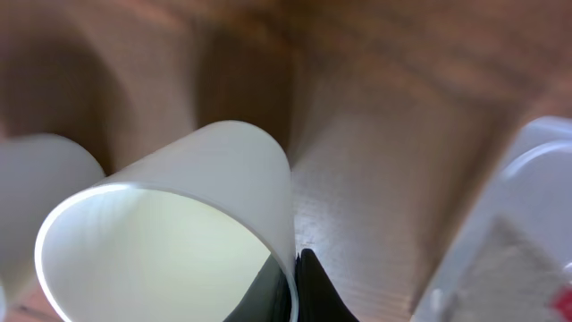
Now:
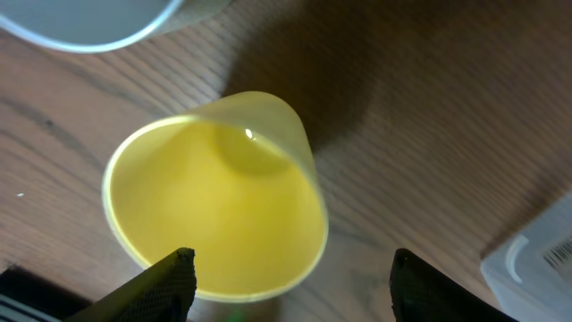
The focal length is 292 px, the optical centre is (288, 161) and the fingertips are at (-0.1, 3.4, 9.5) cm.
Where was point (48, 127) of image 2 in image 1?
[24, 311]
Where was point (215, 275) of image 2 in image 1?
out of view
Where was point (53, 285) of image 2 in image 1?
out of view
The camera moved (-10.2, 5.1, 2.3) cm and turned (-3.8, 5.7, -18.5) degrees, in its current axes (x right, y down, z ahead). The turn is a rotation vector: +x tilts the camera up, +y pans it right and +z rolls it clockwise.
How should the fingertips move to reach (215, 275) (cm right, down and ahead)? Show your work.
Same point in image 1: out of view, so can't triangulate
Estimated depth: about 12.3 cm
Right of the camera = (x - centre x) * depth / focal length = (215 - 288) * 12.3 / 292 = -3.1 cm
Down from the camera = (y - centre y) * depth / focal length = (275 - 161) * 12.3 / 292 = 4.8 cm
From the fingertips = (right, down, depth) - fingertips = (-3.1, 4.8, 12.3) - (-0.1, 3.4, 9.5) = (-3.0, 1.4, 2.8) cm
Between the fingers? no
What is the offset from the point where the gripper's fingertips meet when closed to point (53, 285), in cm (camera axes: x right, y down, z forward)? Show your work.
Same point in image 1: out of view, so can't triangulate
Estimated depth: about 24.7 cm
Right of the camera: about -20.2 cm
Down from the camera: about 10.7 cm
From the fingertips = (right, down, depth) - fingertips = (-20.2, 10.7, 24.7) - (-0.1, 3.4, 9.5) = (-20.1, 7.3, 15.2) cm
Between the fingers? no
